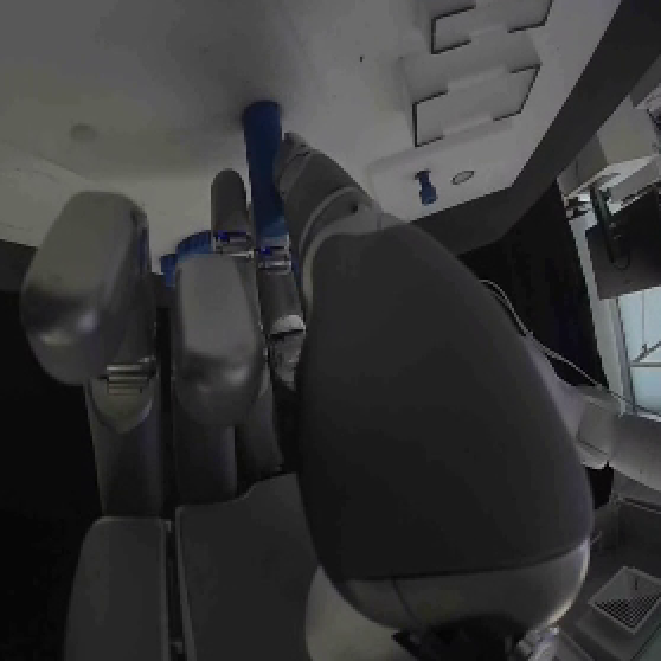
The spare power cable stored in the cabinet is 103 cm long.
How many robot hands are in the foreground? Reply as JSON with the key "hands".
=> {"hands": 1}
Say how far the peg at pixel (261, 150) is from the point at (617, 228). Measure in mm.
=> Around 1974 millimeters.
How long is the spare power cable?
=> 103 cm
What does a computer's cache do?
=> It keeps recently or often used data close at hand so it can be fetched faster.
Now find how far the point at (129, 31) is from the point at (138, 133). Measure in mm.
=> Around 43 millimeters.
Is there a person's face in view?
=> No, no face in view.
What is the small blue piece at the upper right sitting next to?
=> It's next to a small dark-rimmed ring on the white surface.
